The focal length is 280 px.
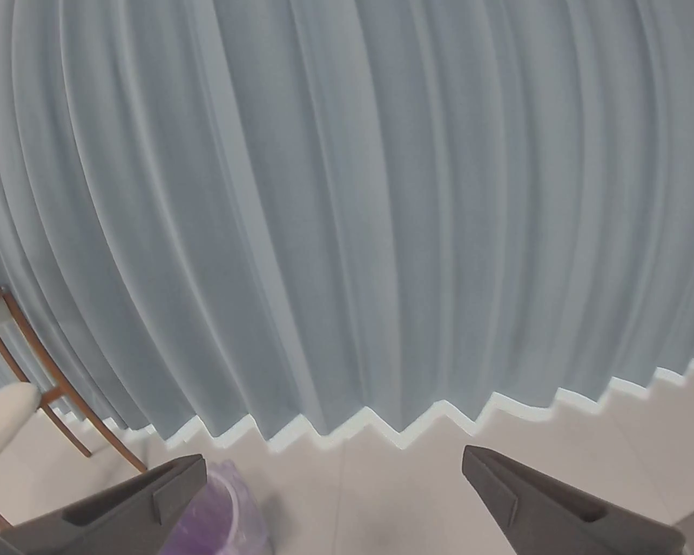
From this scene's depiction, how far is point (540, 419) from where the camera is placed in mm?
576

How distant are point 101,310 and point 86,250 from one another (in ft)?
0.546

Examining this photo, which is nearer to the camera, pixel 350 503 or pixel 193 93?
pixel 193 93

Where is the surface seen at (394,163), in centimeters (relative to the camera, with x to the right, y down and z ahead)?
(7.9, -19.0, 45.5)

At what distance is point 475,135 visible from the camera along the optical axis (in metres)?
0.441

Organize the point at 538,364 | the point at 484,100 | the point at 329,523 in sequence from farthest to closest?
the point at 538,364 > the point at 329,523 > the point at 484,100

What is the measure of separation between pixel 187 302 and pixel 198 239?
0.218m

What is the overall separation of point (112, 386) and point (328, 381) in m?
0.749

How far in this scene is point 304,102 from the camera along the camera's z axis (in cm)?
47.3

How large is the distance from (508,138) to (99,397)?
1318mm

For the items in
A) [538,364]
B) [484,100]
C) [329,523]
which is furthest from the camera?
[538,364]

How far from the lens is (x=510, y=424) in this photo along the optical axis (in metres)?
0.594

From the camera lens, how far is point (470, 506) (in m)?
0.454

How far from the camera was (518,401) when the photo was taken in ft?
2.117

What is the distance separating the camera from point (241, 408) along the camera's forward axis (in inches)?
30.56

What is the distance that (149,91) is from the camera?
0.396m

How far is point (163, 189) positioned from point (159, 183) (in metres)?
0.015

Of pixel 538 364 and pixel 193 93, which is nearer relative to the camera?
pixel 193 93

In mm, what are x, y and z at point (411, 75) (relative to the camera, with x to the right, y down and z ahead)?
(113, -356, 438)

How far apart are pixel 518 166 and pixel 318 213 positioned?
38.7cm

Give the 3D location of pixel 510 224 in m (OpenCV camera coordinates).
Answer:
(0.295, -0.103, 0.468)

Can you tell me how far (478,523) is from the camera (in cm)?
41.2

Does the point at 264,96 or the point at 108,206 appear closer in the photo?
the point at 264,96
